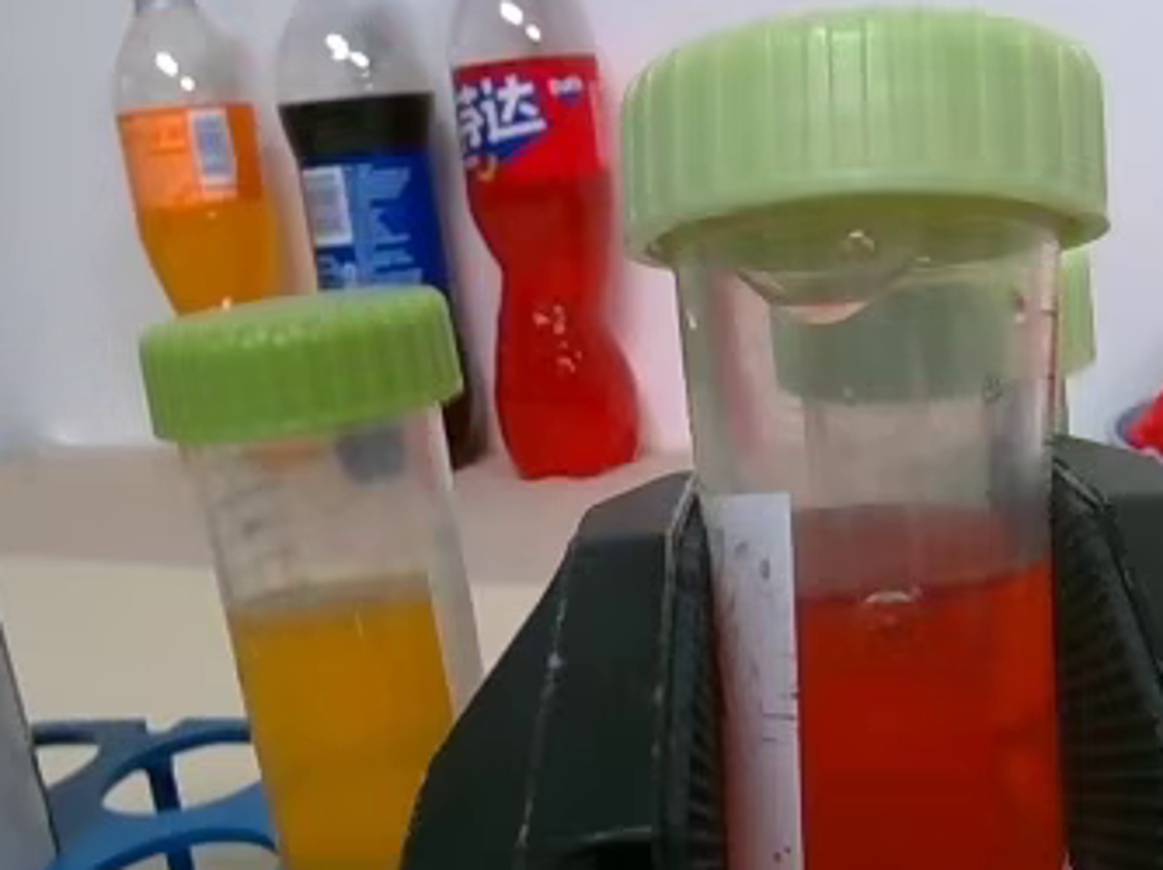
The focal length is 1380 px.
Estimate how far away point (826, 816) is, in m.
0.090
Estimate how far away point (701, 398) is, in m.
0.092
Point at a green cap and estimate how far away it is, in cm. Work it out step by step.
Pixel: (325, 360)
Opposite edges: (147, 385), (455, 348)
Span in pixels = √((455 - 147)² + (385 - 348)²) = 310 px
Real span ≈ 3.3 cm
Distance from the camera = focal length × real span / span in pixels = 1380 × 3.3 / 310 = 14.7 cm
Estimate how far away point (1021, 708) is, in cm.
9.0
